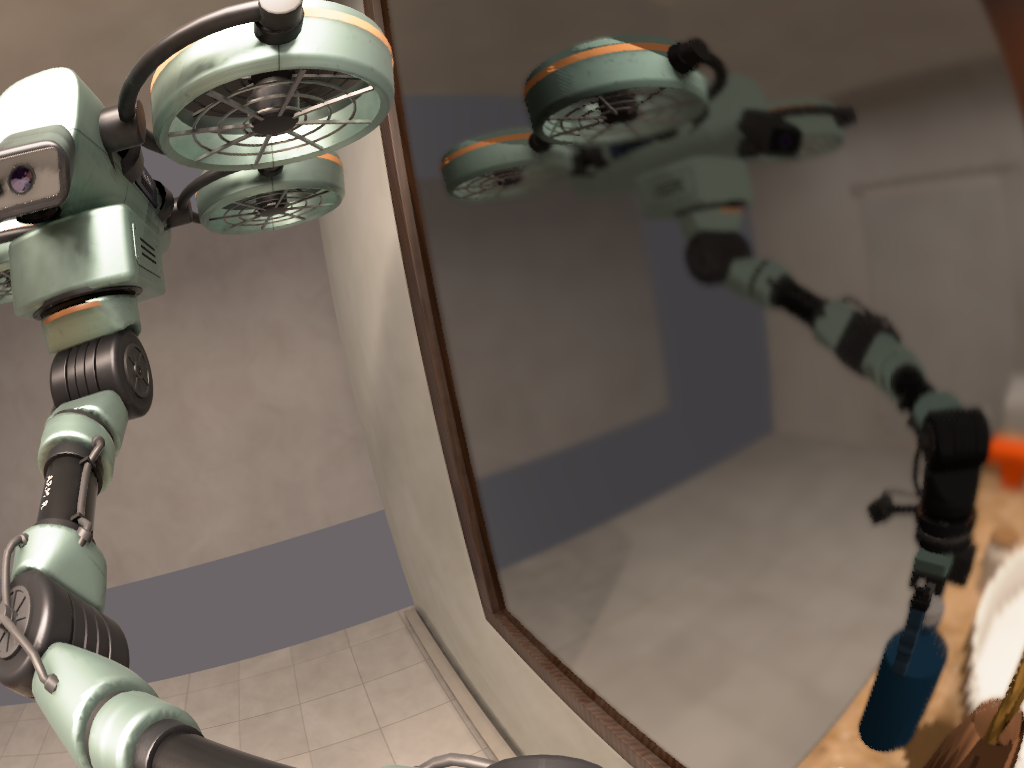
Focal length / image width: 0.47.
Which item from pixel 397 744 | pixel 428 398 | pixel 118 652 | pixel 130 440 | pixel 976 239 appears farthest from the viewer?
pixel 130 440

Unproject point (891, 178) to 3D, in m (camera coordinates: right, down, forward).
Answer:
(0.176, -0.095, 0.161)

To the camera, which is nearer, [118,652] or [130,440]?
[118,652]

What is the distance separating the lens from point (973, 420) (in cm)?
15.0

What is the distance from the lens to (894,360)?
185mm

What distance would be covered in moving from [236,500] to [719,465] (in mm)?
3918

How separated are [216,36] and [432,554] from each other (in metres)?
1.53

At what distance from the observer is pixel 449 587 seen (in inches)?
56.93

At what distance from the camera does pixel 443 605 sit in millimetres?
1647

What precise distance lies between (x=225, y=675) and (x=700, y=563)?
8.635 ft

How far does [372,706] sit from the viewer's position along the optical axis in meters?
1.69

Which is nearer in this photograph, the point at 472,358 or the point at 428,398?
the point at 472,358

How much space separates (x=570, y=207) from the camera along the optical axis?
0.39m

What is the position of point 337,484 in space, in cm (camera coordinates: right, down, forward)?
(-142.9, 82.3, 372.3)

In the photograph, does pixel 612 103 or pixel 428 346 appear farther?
pixel 428 346

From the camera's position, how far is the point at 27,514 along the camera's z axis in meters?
2.42

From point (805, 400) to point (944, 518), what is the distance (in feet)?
0.35

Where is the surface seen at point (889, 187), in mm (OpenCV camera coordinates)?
(176, -91, 163)

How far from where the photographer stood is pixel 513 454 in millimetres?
615

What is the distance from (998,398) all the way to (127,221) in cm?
64.1

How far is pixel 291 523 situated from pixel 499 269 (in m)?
3.74

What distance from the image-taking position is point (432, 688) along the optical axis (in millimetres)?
1783

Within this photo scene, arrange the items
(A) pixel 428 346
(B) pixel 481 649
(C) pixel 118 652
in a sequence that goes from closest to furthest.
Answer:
(C) pixel 118 652, (A) pixel 428 346, (B) pixel 481 649
